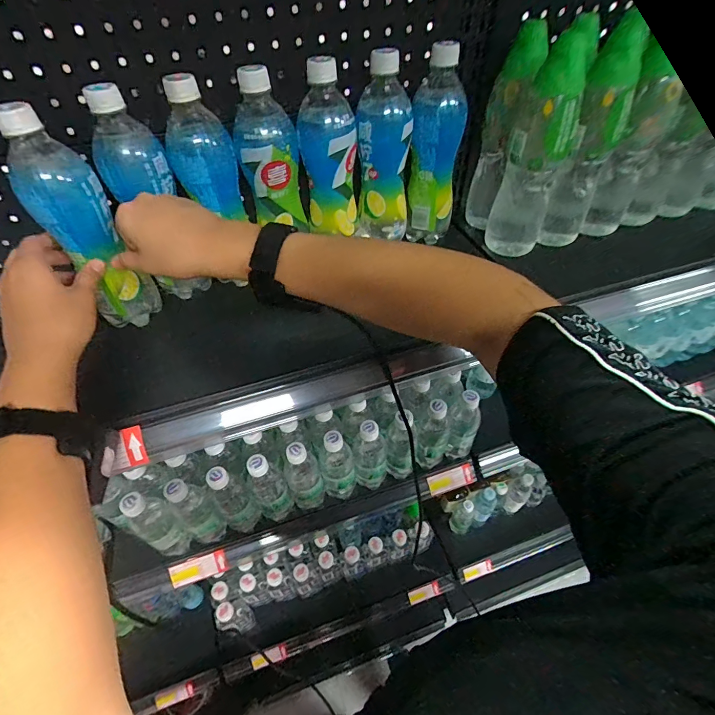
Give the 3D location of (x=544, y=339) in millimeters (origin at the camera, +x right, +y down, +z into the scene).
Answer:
(144, -13, 291)

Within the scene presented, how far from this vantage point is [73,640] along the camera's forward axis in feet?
0.717

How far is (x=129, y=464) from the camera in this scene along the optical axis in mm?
366

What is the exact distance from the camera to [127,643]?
96.1cm

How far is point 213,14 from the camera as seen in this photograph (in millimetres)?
364

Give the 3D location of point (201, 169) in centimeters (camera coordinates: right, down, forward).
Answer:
(-16.2, -19.5, 39.1)

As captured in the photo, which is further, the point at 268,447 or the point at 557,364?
the point at 268,447

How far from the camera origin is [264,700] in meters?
1.186

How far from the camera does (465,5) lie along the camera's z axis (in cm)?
43.6

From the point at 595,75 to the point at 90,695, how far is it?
0.703 meters

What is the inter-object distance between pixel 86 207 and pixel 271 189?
0.599 feet

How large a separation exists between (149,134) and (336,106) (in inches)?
7.77

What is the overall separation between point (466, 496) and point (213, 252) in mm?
1017

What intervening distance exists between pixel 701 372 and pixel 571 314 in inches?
36.67

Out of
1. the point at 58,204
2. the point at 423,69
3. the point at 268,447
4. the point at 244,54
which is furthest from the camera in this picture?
the point at 268,447

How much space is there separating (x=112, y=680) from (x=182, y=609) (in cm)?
99.4

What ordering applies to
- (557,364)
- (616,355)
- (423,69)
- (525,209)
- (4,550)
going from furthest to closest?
(525,209), (423,69), (557,364), (616,355), (4,550)

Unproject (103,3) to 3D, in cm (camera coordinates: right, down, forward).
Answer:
(-22.5, -31.3, 33.4)

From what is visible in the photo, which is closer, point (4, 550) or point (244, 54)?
point (4, 550)

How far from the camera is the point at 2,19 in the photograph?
323 mm

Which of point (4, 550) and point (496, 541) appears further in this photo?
point (496, 541)

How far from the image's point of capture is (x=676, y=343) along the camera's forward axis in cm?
79.1

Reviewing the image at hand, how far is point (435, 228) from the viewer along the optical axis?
0.533 metres
